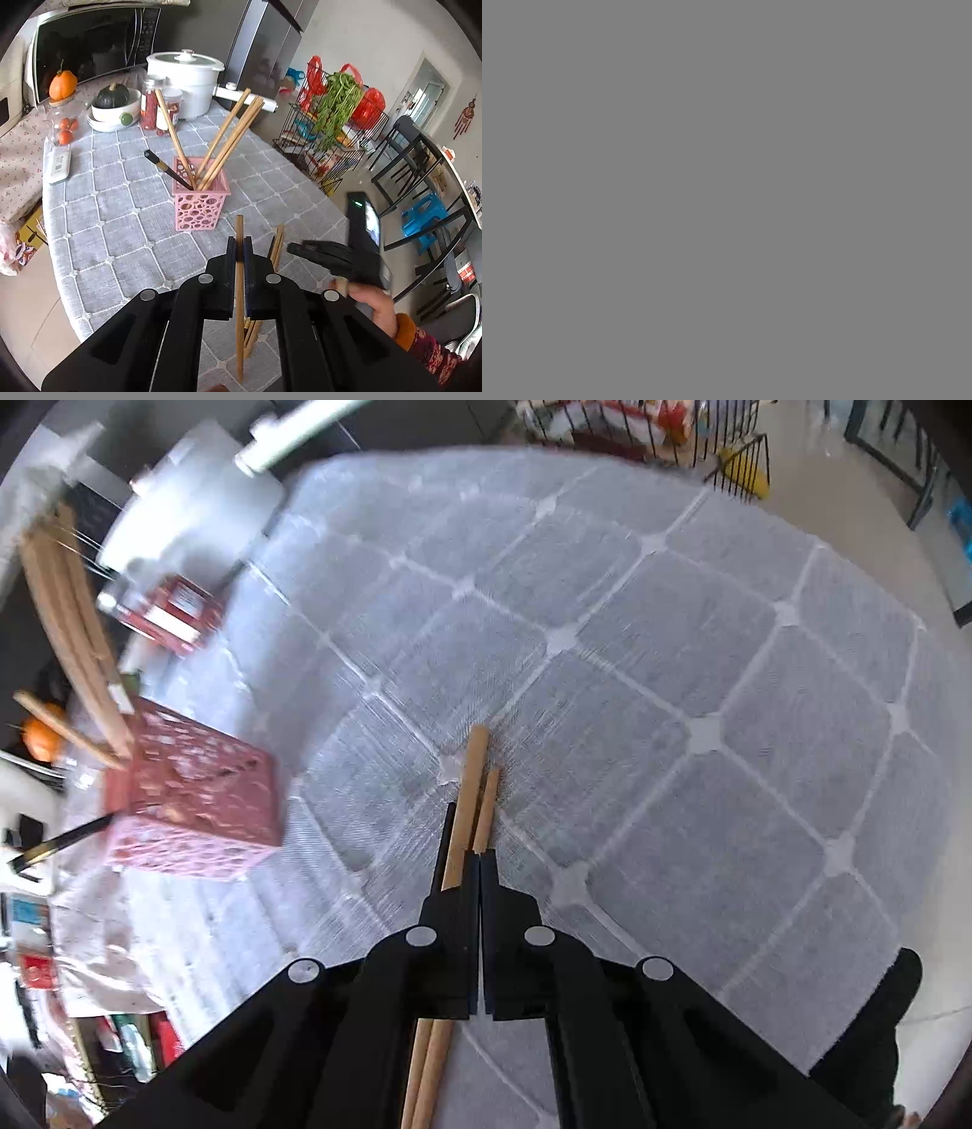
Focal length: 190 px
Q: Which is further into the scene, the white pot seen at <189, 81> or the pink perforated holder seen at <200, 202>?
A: It's the white pot.
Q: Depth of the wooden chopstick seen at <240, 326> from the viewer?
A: 11.1 centimetres, roughly.
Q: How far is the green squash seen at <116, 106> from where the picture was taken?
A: Its depth is about 35.3 centimetres.
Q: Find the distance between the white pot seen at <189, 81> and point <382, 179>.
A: About 211.4 centimetres apart.
